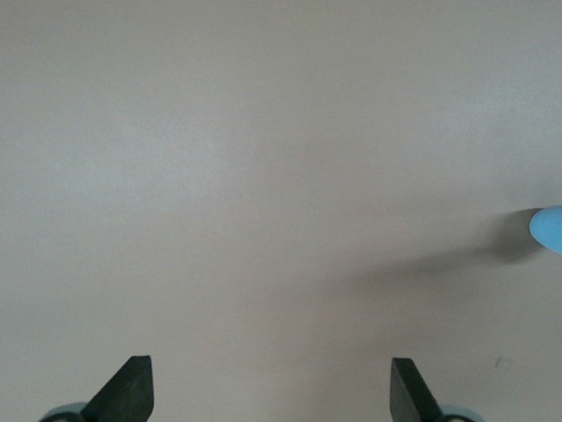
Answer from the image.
Query: Under 1000 mm from the camera, the spot at pixel 374,231? Return a boolean.
Result: true
Query: Report the depth value at the spot at pixel 439,85. Give it in millimeters.
Result: 588
Query: What depth does the camera see the spot at pixel 443,110 at? Give it in millimeters.
Result: 591
